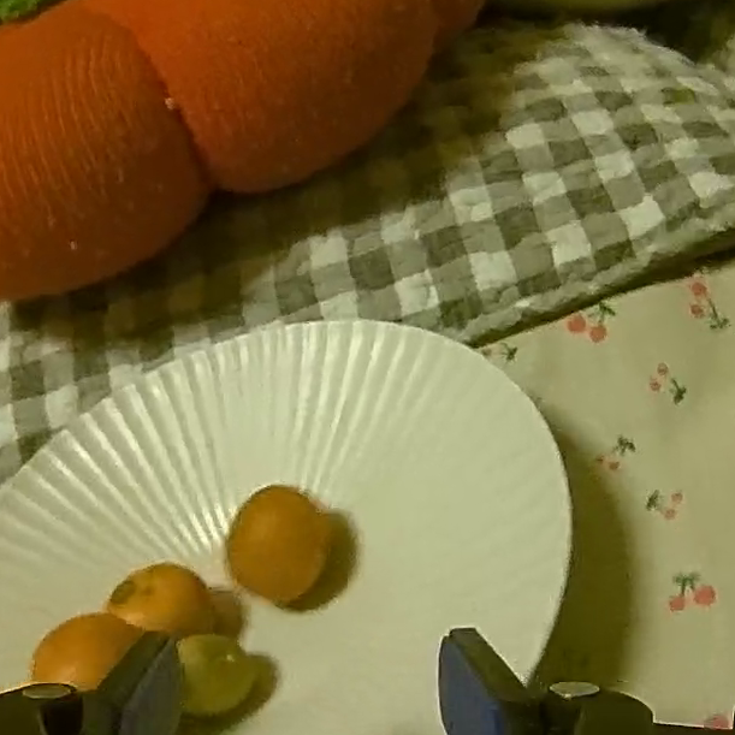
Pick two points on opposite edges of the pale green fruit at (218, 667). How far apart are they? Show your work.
Real size ≈ 2.3 cm
Endpoints: (215, 635), (223, 713)
Size in the image = √((223 − 215)² + (713 − 635)²) = 78 px
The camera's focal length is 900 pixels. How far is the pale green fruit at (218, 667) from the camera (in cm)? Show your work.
Distance from the camera = focal length × real size / size in the image = 900 × 2.3 / 78 = 26.5 cm
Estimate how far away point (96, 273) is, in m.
0.353
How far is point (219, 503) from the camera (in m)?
0.317
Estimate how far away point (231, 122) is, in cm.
32.3
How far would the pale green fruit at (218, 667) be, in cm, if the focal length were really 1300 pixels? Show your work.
Distance from the camera = focal length × real size / size in the image = 1300 × 2.3 / 78 = 38.3 cm
